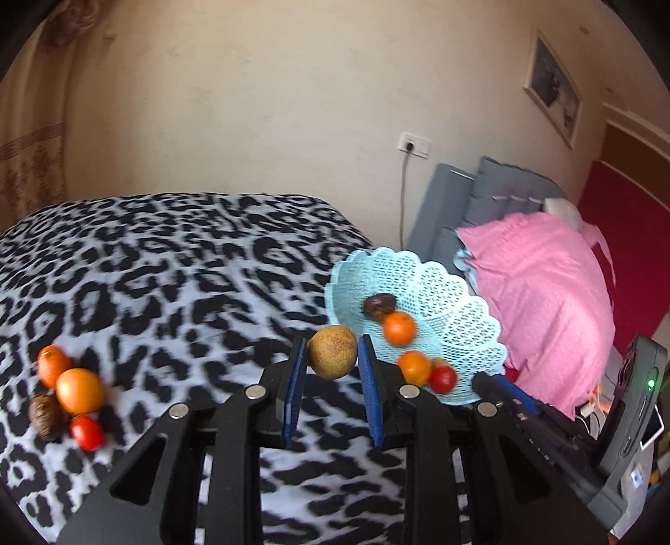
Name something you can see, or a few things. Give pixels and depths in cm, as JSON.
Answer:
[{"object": "black-and-white leopard-print blanket", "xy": [167, 268], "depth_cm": 26.7}, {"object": "pale blue lattice basket", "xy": [443, 293], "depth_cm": 33.4}]

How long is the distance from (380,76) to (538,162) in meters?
1.531

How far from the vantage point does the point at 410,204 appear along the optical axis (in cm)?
123.9

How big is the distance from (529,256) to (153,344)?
1.292 m

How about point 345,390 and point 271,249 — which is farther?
point 271,249

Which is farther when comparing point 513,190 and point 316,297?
point 513,190

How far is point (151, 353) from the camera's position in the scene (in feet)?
0.606

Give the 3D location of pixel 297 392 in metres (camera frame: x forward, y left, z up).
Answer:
(0.086, 0.013, -0.042)

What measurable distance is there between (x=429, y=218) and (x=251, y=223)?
1.051 m

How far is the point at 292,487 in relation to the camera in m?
0.139

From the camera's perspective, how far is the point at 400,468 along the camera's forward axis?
166mm

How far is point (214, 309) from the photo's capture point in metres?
0.248

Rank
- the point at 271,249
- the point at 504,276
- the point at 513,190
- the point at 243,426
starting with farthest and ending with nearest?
the point at 513,190, the point at 504,276, the point at 271,249, the point at 243,426

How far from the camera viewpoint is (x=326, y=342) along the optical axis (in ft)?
0.399

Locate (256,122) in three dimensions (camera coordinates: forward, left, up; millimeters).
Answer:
(797, 278, 568)

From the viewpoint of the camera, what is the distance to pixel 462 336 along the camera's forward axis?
0.972 feet

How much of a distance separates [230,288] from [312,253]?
0.144 meters

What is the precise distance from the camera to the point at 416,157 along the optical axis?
1.093 m
